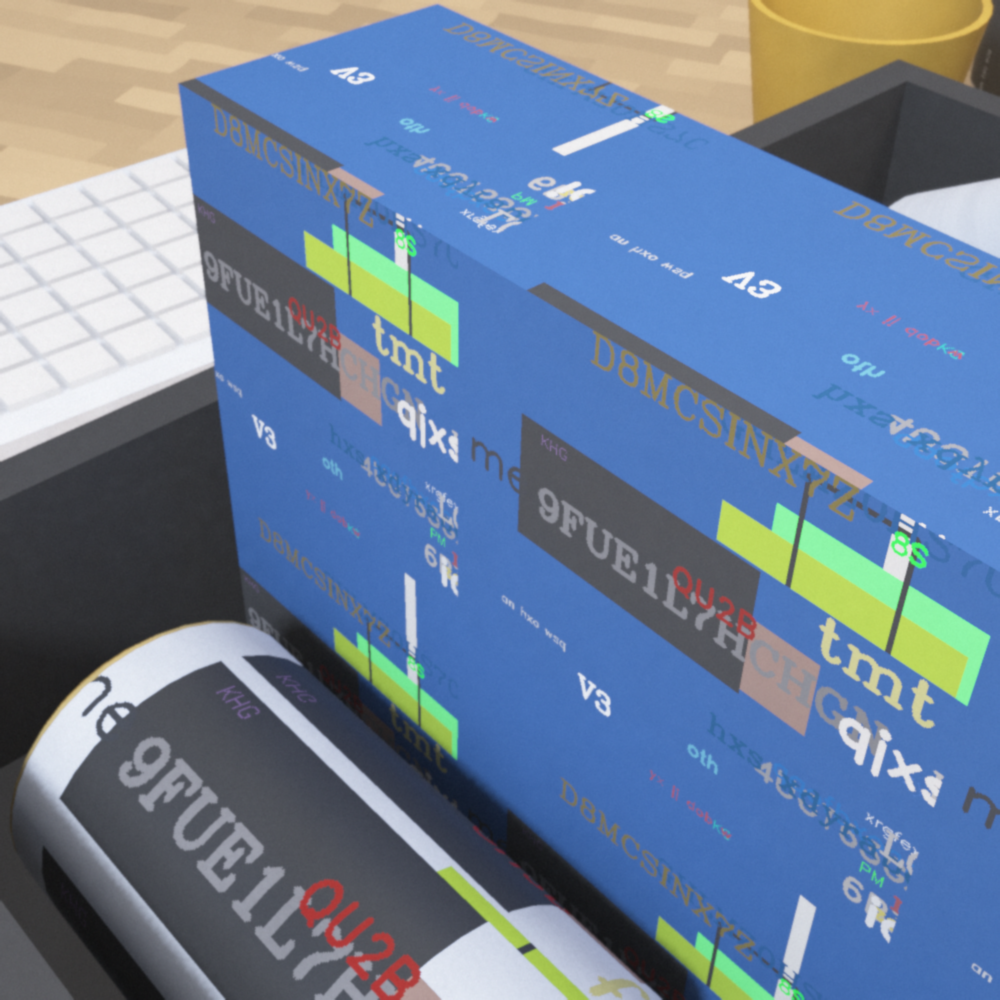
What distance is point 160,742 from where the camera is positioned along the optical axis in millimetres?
259

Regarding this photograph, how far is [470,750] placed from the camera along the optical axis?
0.913 ft

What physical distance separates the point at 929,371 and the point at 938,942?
77 millimetres

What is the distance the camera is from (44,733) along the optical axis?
0.27 meters

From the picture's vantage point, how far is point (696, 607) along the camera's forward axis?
20.5 cm

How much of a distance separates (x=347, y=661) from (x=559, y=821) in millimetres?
64

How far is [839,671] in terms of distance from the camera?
187 millimetres

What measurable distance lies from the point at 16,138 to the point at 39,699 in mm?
331

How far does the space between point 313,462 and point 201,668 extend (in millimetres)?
44

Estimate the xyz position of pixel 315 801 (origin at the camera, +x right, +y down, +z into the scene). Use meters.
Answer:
(-0.032, 0.052, 0.248)

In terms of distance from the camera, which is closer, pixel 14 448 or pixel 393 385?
pixel 393 385

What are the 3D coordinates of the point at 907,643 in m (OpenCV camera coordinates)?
(0.049, 0.017, 0.176)

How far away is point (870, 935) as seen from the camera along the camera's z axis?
8.12 inches

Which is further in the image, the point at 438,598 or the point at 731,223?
the point at 438,598

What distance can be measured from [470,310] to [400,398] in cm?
3.1

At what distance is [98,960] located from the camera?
264 millimetres

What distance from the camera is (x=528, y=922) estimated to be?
235 mm

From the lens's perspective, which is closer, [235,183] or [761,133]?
[235,183]

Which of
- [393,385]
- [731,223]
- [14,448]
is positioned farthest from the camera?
[14,448]

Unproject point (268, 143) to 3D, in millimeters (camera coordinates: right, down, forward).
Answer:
(-38, -59, 240)

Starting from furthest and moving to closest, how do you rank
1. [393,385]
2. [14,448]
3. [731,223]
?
[14,448], [393,385], [731,223]

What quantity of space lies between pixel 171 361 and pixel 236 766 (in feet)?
0.71

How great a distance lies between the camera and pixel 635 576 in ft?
0.70
